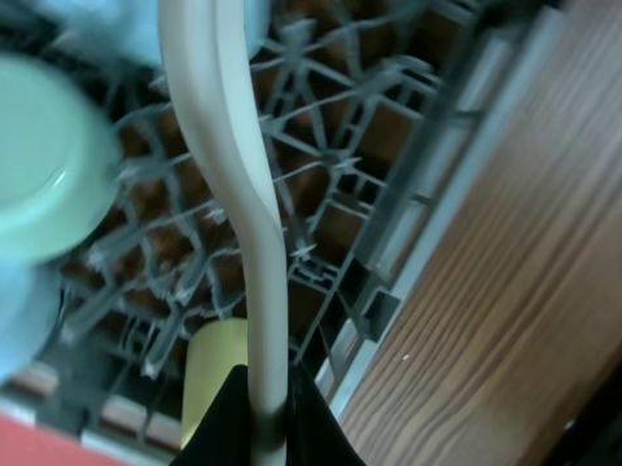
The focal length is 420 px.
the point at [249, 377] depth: 0.08m
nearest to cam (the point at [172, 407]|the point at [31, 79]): The point at [31, 79]
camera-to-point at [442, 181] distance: 0.24m
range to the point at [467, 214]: 0.34m
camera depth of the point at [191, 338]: 0.32m
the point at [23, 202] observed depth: 0.20m
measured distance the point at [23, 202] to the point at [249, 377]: 0.18m
